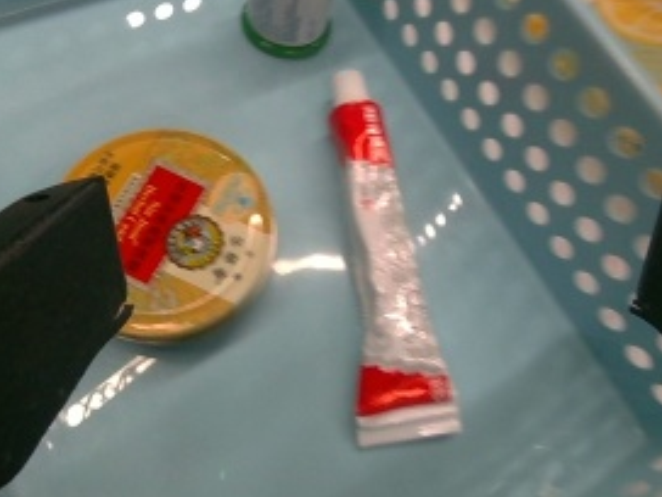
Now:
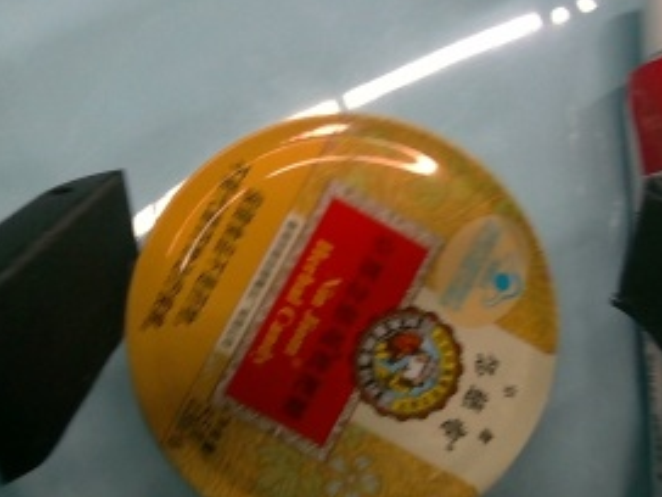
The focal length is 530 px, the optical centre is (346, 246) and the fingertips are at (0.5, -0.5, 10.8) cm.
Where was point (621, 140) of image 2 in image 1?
[334, 156]
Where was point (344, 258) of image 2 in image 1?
[161, 192]
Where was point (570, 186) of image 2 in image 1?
[306, 176]
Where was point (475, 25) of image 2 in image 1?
[252, 104]
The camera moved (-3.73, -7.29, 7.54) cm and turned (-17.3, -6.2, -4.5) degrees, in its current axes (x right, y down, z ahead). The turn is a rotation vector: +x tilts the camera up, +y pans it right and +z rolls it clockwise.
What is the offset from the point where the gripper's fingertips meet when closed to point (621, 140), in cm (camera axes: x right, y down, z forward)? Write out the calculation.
Match in image 1: (334, 156)
Lens distortion: small
Without the rotation = (334, 156) rotated by (17.3, 6.2, 4.5) degrees = (408, -23)
Shift in x = 408 - 621 = -213 px
Pixels from centre = 408 - 346 = 62 px
Depth = (focal length × move right - pixels from centre × move ahead) / shift = (530 × (-3.73) - 62 × 7.54) / (-213) = (-1976.9 - 467.48) / (-213) = -2444.38 / (-213) = 11.5 cm
Right of the camera = (x - centre x) × depth / focal length = (621 - 346) × 11.5 / 530 = 6.0 cm
Down from the camera = (y - centre y) × depth / focal length = (140 - 246) × 11.5 / 530 = -2.3 cm
From the fingertips = (right, down, depth) - fingertips = (6.0, -2.3, 11.5) - (0.5, -0.5, 10.8) = (5.5, -1.8, 0.7) cm
Is that point where the fingertips would close? no
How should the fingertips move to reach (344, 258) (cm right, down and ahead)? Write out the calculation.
Match in image 1: (161, 192)
Lens distortion: small
Without the rotation = (161, 192) rotated by (17.3, 6.2, 4.5) degrees = (222, 11)
Shift in y = 11 - 258 = -247 px
Pixels from centre = 11 - 246 = -235 px
Depth = (focal length × move down - pixels from centre × move ahead) / shift = (530 × (-7.29) - (-235) × 7.54) / (-247) = (-3863.7 - (-1771.9)) / (-247) = -2091.8 / (-247) = 8.5 cm
Right of the camera = (x - centre x) × depth / focal length = (344 - 346) × 8.5 / 530 = 0.0 cm
Down from the camera = (y - centre y) × depth / focal length = (258 - 246) × 8.5 / 530 = 0.2 cm
From the fingertips = (right, down, depth) - fingertips = (0.0, 0.2, 8.5) - (0.5, -0.5, 10.8) = (-0.5, 0.7, -2.3) cm
Is that point where the fingertips would close? yes
